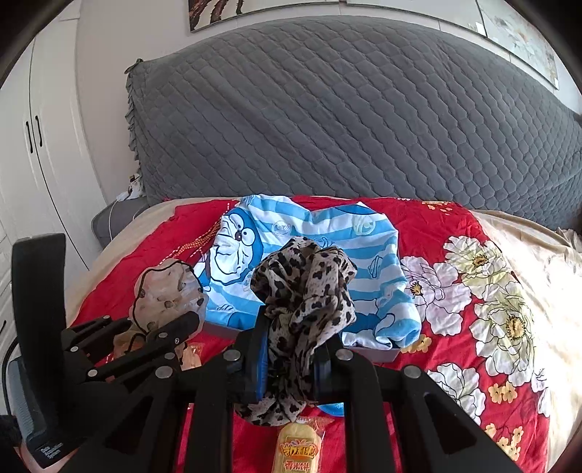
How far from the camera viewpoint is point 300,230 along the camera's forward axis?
39.7cm

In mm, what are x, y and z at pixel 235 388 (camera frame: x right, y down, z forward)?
(-18, 45, 64)

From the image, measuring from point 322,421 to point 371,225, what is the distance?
0.948 feet

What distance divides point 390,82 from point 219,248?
58.9 cm

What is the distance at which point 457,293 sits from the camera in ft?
0.872

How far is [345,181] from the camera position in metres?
0.588

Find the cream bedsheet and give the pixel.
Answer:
[546, 277]

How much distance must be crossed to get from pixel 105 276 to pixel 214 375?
52.0 centimetres

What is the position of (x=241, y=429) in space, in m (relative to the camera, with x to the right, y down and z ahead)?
(-0.053, 0.192, 0.185)

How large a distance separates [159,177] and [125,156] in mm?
659

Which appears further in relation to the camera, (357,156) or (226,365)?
(357,156)

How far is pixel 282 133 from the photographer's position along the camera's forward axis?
21.85 inches

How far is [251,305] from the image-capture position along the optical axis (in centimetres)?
32.3

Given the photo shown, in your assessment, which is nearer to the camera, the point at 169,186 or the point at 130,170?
the point at 169,186

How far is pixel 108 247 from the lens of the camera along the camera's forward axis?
516 mm

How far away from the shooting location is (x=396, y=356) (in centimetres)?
21.3

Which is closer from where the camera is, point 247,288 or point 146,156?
point 247,288

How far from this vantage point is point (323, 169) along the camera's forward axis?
584 millimetres
